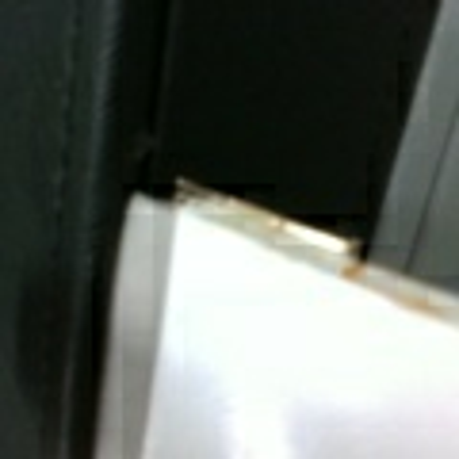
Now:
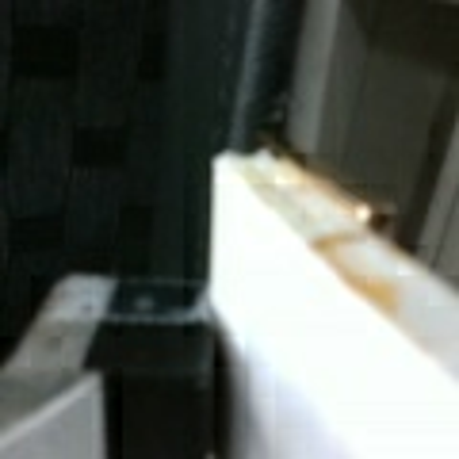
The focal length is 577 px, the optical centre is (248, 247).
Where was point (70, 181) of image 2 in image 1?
out of view
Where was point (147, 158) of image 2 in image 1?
out of view
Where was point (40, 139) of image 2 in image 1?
out of view
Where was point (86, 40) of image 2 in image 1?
out of view
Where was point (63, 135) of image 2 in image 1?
out of view
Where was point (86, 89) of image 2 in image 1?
out of view
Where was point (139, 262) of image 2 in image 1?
out of view
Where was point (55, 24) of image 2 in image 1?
out of view
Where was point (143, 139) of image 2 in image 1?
out of view
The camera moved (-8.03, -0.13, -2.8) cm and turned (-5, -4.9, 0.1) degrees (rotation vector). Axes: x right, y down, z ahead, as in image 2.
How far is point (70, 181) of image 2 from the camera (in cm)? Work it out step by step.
Same point in image 1: out of view, so can't triangulate
Depth by eye ≈ 37.6 cm
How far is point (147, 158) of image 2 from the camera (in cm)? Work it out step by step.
Same point in image 1: out of view, so can't triangulate
Depth by eye ≈ 39.3 cm
